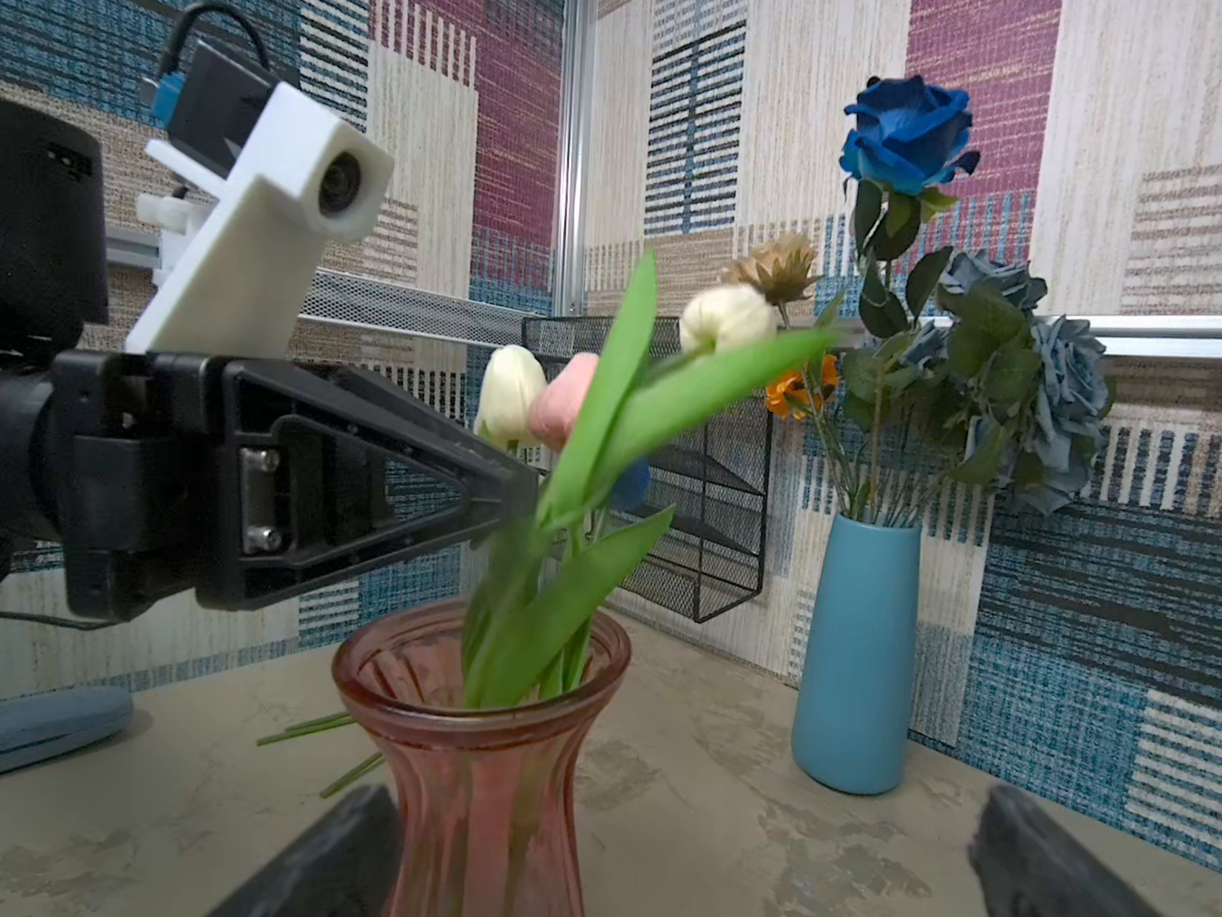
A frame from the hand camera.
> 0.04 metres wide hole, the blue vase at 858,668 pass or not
No.
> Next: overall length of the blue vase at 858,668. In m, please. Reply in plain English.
It's 0.211 metres long.
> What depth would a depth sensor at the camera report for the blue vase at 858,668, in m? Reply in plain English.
That's 0.492 metres.
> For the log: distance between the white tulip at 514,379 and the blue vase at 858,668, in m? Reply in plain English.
Approximately 0.372 metres.
